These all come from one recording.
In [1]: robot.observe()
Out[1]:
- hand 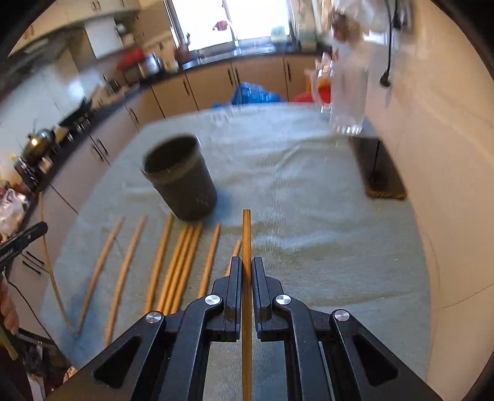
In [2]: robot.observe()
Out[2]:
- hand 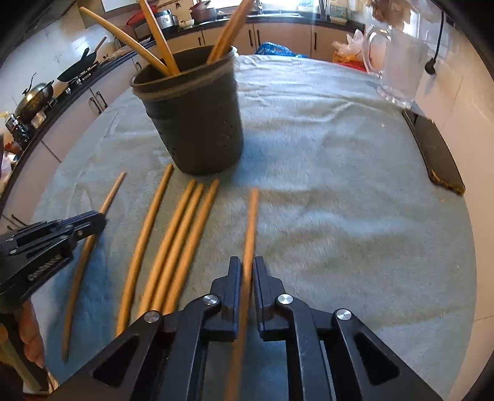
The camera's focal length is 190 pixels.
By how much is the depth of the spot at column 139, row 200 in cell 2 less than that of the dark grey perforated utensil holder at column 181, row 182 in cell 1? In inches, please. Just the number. 1.8
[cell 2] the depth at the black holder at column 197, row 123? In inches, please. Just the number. 4.7
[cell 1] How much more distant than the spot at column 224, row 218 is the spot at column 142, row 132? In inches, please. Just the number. 10.7
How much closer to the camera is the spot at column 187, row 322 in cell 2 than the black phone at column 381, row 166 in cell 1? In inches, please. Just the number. 7.7
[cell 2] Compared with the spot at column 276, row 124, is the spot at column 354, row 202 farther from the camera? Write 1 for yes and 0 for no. 0
